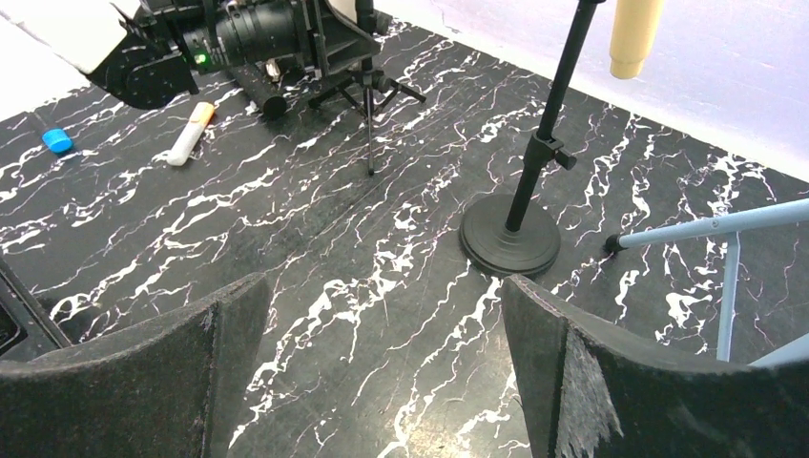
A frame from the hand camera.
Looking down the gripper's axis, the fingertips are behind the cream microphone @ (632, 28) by 23.6 cm.
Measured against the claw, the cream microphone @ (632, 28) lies right.
